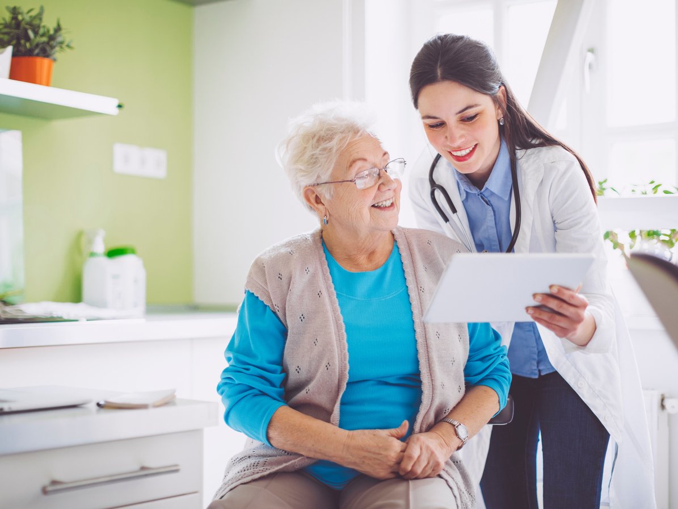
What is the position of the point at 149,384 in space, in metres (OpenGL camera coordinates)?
(-0.56, -0.38, -2.15)

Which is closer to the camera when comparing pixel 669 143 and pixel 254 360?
pixel 254 360

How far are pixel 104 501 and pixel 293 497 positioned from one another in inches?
15.9

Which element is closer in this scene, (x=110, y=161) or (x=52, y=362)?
(x=52, y=362)

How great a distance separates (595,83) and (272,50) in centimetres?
125

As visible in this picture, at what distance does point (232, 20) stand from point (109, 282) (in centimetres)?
118

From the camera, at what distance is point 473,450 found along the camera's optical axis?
5.43ft

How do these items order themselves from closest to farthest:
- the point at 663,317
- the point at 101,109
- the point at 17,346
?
the point at 663,317
the point at 17,346
the point at 101,109

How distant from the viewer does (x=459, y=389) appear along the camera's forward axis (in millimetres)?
1481

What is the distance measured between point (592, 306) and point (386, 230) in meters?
0.44

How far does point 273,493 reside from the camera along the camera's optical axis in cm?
134

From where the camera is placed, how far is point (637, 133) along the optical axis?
2747mm

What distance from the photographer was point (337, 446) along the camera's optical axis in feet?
4.35

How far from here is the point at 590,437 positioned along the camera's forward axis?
5.09 ft

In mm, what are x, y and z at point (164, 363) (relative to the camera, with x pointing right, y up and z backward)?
(-524, -329, -2207)

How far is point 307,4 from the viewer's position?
2.78 meters

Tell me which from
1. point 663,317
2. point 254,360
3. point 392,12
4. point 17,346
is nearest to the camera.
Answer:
point 663,317

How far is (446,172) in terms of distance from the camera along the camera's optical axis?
1.68 m

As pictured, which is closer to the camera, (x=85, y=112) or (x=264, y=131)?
(x=85, y=112)

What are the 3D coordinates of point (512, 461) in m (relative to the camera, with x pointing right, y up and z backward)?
(0.40, -0.48, -1.71)

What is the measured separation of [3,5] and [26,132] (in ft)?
1.35

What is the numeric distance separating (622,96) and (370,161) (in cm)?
163

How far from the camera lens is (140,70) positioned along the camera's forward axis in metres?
2.90
